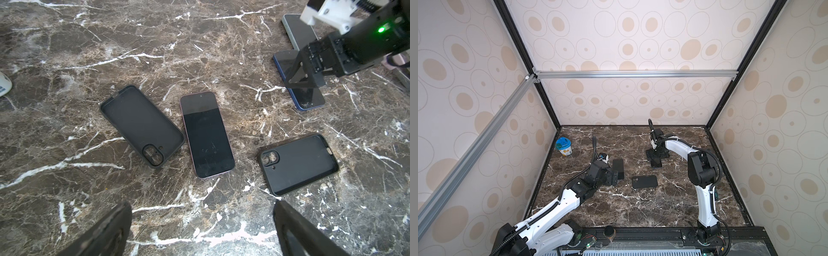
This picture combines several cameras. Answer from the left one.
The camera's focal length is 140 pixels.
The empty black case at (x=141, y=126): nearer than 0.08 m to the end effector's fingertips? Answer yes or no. no
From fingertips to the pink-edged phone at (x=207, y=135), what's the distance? approximately 0.168 m
